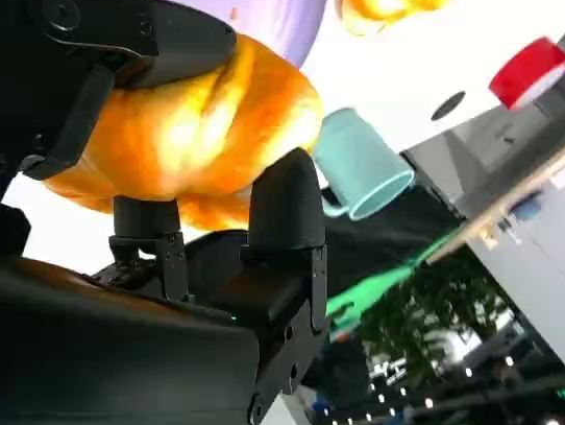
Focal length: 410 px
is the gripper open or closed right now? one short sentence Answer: It's partly open, with its fingers around an orange bread-like item.
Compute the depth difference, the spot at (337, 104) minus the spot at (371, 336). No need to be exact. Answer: -3.9 m
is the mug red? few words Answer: No, it's light teal.
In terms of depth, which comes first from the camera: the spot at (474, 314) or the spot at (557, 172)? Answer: the spot at (557, 172)
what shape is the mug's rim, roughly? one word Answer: Round
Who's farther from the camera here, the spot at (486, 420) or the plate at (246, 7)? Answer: the spot at (486, 420)
